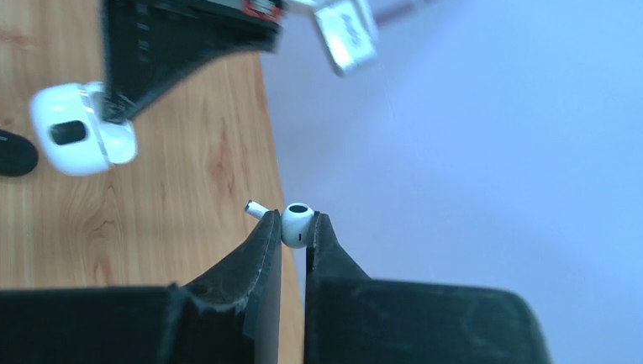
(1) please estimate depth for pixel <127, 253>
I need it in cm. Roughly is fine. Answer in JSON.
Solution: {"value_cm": 39}
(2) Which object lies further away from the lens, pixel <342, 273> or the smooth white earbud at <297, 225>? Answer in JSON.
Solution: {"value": "smooth white earbud at <297, 225>"}
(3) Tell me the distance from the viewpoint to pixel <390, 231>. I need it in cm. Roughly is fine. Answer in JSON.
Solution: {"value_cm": 57}
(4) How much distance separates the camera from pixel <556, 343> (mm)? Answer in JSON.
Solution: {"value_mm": 450}
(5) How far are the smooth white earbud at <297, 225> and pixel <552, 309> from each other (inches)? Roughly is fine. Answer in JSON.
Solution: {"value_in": 18}
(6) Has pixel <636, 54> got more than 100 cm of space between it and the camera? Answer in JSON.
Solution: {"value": false}
